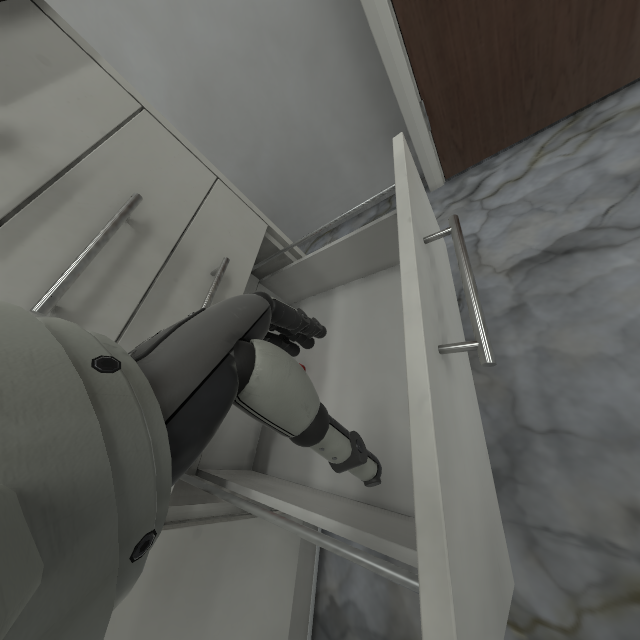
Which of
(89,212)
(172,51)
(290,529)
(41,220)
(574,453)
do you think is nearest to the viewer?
(290,529)

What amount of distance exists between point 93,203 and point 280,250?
14.25 inches

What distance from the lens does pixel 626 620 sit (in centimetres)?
30.2

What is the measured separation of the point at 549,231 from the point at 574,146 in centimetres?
29.8

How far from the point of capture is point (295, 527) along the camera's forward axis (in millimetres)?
246

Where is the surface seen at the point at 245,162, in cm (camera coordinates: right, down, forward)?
(-33.5, -70.8, 101.7)

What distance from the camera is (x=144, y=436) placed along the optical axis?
0.04 meters

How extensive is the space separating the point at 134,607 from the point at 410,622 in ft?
1.55

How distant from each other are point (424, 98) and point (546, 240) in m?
0.55

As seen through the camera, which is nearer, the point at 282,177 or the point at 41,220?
the point at 41,220

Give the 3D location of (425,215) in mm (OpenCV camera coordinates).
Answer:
(177, -175, 380)

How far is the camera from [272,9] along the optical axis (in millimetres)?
646

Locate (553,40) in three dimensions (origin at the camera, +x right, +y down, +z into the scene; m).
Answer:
(0.586, -0.701, 0.568)

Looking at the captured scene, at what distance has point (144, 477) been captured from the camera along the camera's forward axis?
1.43 inches

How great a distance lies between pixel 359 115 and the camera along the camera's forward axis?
0.82 metres

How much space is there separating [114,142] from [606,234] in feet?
3.18

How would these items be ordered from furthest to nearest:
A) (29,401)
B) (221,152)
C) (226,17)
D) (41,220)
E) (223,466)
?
(221,152), (226,17), (223,466), (41,220), (29,401)

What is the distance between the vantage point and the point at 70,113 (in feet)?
1.04

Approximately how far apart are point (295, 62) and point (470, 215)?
75.3 cm

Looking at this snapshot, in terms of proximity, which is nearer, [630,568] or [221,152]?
[630,568]

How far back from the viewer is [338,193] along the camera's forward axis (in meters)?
1.09

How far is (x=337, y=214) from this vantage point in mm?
1183
